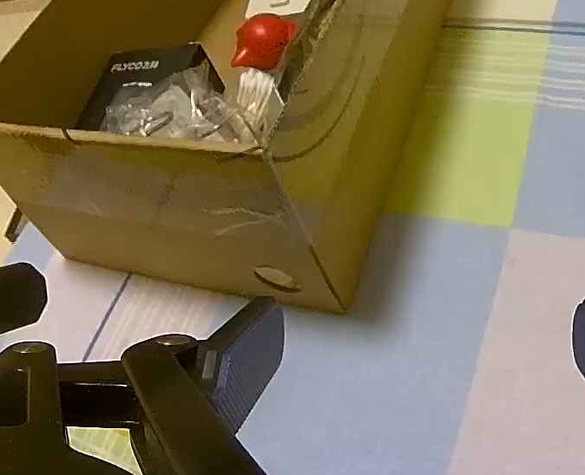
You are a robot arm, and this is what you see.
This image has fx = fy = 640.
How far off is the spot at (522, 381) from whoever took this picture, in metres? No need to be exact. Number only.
0.29
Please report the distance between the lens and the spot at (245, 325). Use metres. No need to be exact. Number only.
0.12
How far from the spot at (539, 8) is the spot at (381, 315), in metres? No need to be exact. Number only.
0.27
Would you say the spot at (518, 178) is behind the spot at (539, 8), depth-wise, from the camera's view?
No.
